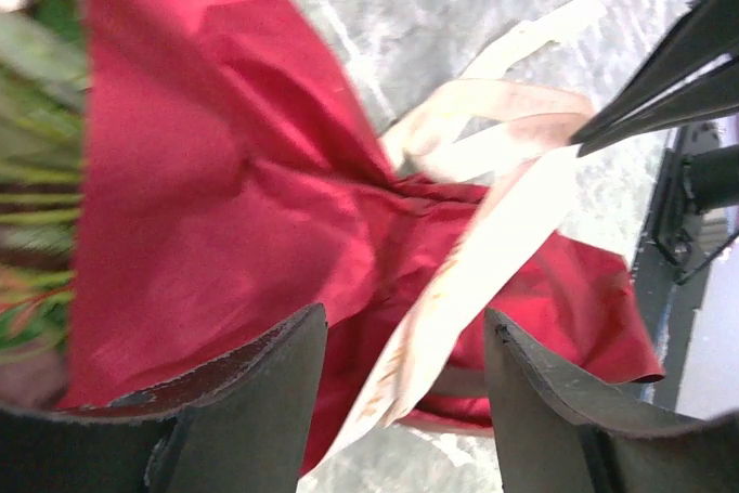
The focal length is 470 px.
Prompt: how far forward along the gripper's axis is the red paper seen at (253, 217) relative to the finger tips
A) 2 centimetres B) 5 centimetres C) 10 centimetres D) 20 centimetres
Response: B

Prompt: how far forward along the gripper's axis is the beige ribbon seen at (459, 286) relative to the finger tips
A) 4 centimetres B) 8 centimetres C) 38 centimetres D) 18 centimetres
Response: A

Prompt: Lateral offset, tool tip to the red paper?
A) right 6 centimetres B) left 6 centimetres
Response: B

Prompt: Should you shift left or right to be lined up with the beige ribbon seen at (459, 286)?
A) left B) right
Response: B

